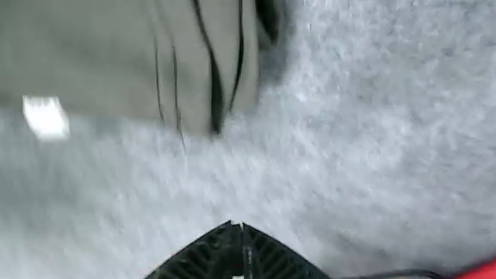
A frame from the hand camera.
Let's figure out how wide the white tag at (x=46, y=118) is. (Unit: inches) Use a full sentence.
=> Measured across, the white tag at (x=46, y=118) comes to 0.8 in.
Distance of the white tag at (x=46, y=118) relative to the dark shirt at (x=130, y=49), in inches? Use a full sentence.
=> The vector from the dark shirt at (x=130, y=49) to the white tag at (x=46, y=118) has a length of 2.2 in.
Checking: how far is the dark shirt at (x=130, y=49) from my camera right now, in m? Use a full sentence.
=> From the viewpoint of this photo, the dark shirt at (x=130, y=49) is 0.161 m away.
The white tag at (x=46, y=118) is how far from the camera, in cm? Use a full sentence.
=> The white tag at (x=46, y=118) lies at roughly 18.0 cm from the camera.
